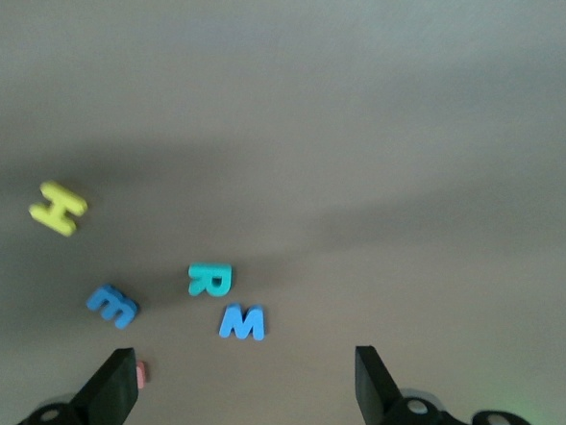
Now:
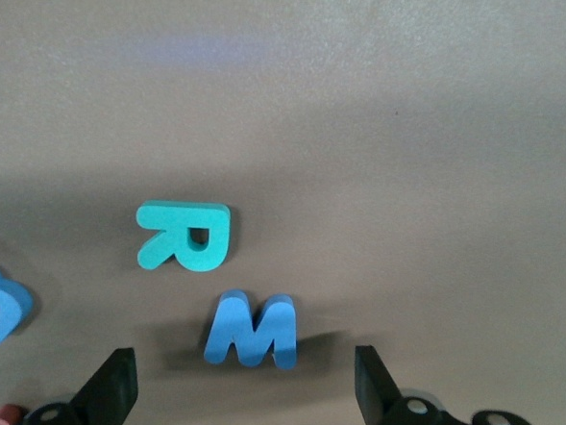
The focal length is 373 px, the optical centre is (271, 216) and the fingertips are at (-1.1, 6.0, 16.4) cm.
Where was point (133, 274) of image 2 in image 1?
[186, 297]
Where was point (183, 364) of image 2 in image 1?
[208, 338]
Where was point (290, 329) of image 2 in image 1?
[260, 321]
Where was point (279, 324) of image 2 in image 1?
[255, 319]
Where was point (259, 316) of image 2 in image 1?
[245, 315]
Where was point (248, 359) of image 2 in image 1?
[240, 335]
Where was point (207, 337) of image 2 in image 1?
[220, 325]
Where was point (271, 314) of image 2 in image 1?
[251, 315]
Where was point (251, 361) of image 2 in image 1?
[242, 336]
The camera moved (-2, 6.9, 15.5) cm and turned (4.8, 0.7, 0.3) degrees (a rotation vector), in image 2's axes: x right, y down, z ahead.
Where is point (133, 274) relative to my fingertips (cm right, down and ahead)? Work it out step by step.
Same point in image 1: (186, 297)
Lens distortion: small
Corrected for the turn = (186, 297) rotated by (-4.8, -0.7, -0.3) degrees = (180, 331)
Shift in y = 331 - 274 = 57 px
Pixels from centre = 331 - 216 = 115 px
Depth = (focal length × move down - pixels from centre × move ahead) / shift = (373 × 6.9 - 115 × 15.5) / 57 = (2573.7 - 1782.5) / 57 = 791.2 / 57 = 13.9 cm
Right of the camera = (x - centre x) × depth / focal length = (133 - 271) × 13.9 / 373 = -5.1 cm
Down from the camera = (y - centre y) × depth / focal length = (274 - 216) × 13.9 / 373 = 2.2 cm
From the fingertips = (right, down, depth) - fingertips = (-5.1, 2.2, 13.9) - (-1.1, 6.0, 16.4) = (-4.0, -3.8, -2.5) cm
Between the fingers? no
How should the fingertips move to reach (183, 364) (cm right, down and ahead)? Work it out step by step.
Same point in image 1: (208, 338)
Lens distortion: small
Corrected for the turn = (208, 338) rotated by (-4.8, -0.7, -0.3) degrees = (202, 374)
Shift in x = 202 - 183 = 19 px
Pixels from centre = 202 - 271 = -69 px
Depth = (focal length × move right - pixels from centre × move ahead) / shift = (373 × (-2) - (-69) × 15.5) / 19 = (-746 - (-1069.5)) / 19 = 323.5 / 19 = 17.0 cm
Right of the camera = (x - centre x) × depth / focal length = (183 - 271) × 17.0 / 373 = -4.0 cm
Down from the camera = (y - centre y) × depth / focal length = (364 - 216) × 17.0 / 373 = 6.7 cm
From the fingertips = (right, down, depth) - fingertips = (-4.0, 6.7, 17.0) - (-1.1, 6.0, 16.4) = (-2.9, 0.7, 0.6) cm
Between the fingers? maybe
